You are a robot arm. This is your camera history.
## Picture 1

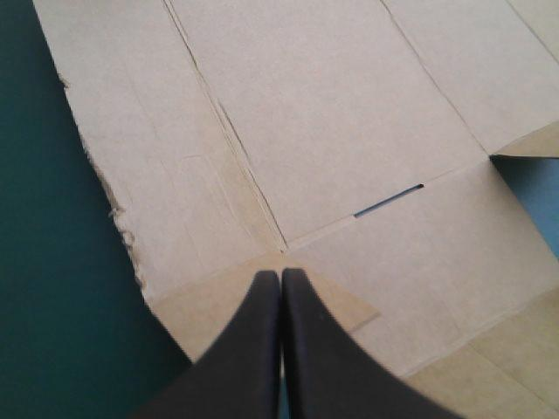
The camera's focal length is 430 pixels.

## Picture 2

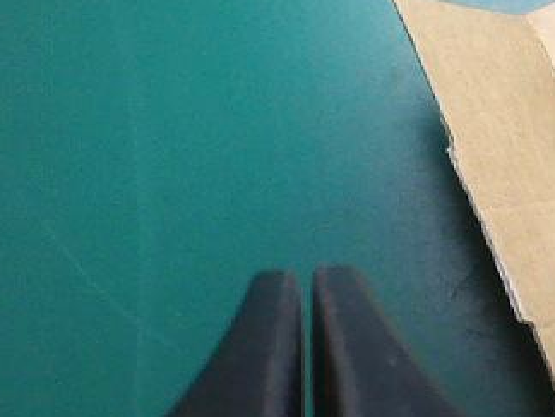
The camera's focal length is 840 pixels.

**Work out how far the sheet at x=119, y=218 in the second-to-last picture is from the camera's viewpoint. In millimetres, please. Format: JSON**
{"estimate_mm": 294}

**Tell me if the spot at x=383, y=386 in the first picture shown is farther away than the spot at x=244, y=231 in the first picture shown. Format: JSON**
{"estimate": false}

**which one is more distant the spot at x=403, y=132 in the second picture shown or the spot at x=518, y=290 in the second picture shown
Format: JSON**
{"estimate": "spot at x=403, y=132 in the second picture shown"}

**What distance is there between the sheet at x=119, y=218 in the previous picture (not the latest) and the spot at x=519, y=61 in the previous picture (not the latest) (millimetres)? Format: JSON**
{"estimate_mm": 344}

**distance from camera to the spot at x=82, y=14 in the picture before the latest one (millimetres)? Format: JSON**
{"estimate_mm": 354}

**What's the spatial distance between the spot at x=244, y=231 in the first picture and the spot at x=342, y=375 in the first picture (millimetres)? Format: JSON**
{"estimate_mm": 236}

